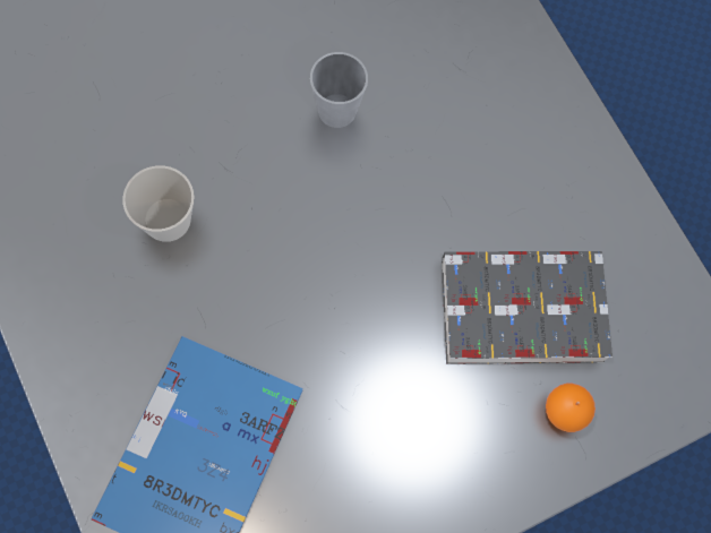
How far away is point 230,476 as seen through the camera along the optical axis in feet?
3.808

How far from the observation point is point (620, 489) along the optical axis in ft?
6.676

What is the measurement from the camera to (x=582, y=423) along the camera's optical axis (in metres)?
1.167

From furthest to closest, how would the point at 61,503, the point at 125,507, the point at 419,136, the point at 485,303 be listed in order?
the point at 61,503 → the point at 419,136 → the point at 485,303 → the point at 125,507

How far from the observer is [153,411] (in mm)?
1180

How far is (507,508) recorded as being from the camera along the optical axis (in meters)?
1.178

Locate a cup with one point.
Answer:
(160, 201)

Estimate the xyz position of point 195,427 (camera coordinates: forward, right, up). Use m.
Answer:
(1.177, -0.195, -0.196)

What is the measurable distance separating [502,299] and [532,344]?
0.068 metres

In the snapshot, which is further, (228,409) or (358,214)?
(358,214)

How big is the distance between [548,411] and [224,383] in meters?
0.400

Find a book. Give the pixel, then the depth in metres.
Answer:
[198, 448], 1.169 metres

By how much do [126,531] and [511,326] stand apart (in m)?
0.527

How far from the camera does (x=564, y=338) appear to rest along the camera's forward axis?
1209mm

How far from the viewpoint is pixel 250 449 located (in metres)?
1.171

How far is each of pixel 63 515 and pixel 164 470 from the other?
3.042 feet

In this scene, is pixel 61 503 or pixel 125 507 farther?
pixel 61 503

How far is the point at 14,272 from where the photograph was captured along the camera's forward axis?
1239 mm

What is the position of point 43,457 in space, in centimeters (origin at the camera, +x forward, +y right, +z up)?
(200.2, -64.7, -39.7)
